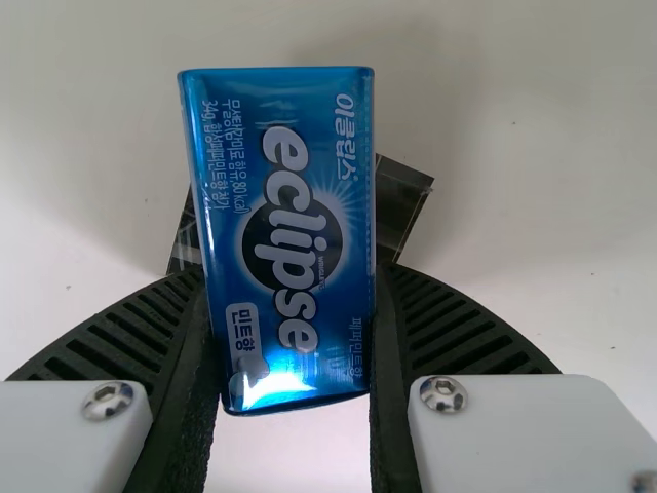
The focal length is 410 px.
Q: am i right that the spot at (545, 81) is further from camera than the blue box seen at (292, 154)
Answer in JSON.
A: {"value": true}
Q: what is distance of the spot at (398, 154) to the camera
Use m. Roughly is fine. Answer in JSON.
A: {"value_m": 0.13}
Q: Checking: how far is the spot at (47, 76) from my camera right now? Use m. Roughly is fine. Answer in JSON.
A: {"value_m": 0.11}
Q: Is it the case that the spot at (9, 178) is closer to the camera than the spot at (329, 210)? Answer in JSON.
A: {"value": false}
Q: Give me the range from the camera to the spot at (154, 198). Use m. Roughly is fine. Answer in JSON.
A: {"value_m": 0.13}
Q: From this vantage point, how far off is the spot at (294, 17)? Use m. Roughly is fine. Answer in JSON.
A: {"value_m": 0.11}
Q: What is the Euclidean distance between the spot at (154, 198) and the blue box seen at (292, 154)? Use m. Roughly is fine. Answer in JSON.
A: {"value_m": 0.07}
